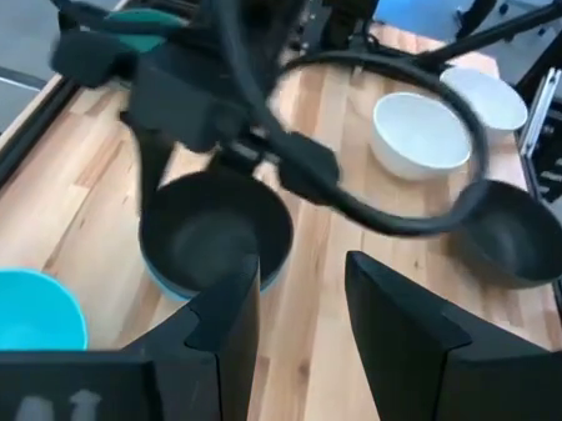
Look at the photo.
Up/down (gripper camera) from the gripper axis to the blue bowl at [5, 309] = down
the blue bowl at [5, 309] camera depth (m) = 0.371
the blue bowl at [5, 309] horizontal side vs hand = left
